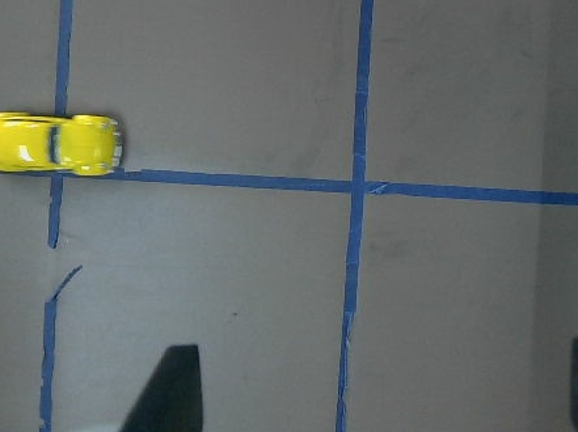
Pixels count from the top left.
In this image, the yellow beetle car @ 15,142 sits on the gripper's left.
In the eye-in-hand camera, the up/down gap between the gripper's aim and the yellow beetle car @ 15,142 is 0.02 meters up.
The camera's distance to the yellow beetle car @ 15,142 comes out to 0.47 meters.
